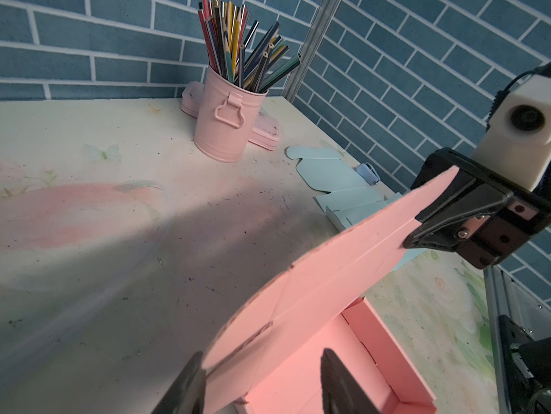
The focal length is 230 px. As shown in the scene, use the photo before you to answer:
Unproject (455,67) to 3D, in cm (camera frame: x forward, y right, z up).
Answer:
(59.3, 41.5, 30.0)

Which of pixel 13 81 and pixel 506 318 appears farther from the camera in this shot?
pixel 506 318

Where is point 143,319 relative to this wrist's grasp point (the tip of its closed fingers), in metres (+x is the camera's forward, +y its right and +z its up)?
(0.109, -0.114, -0.038)

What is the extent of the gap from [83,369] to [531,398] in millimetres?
575

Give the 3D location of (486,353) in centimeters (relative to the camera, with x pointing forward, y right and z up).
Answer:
(39.4, 35.3, -23.0)

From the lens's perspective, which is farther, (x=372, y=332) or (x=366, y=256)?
(x=372, y=332)

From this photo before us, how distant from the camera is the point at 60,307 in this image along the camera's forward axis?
0.177 m

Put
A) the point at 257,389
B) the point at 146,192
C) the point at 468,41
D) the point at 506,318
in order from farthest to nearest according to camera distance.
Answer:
the point at 468,41
the point at 506,318
the point at 146,192
the point at 257,389

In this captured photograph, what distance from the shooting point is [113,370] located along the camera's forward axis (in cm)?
16.6

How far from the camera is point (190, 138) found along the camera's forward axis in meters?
0.408

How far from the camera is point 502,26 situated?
53.7 cm

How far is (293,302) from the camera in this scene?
0.357 feet

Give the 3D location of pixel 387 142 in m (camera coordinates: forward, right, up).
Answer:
(0.719, 0.326, 0.172)

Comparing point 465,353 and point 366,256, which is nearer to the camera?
point 366,256

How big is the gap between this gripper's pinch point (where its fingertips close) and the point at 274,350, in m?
0.062

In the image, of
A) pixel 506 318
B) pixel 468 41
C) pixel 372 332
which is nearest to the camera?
pixel 372 332

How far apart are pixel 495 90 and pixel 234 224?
2.131 feet

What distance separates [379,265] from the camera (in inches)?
7.75

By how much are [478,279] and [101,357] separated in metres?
0.725

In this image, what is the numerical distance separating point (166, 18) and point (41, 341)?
45.7cm

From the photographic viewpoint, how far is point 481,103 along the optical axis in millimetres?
584

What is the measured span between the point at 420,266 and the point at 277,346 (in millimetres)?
443

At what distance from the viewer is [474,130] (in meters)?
0.603

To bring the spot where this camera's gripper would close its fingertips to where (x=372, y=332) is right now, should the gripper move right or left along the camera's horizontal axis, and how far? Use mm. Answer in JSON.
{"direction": "right", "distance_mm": 116}

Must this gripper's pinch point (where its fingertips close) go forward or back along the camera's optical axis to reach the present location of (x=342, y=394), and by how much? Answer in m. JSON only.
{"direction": "back", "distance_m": 0.024}

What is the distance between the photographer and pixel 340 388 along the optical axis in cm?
6.8

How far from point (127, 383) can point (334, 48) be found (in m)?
0.843
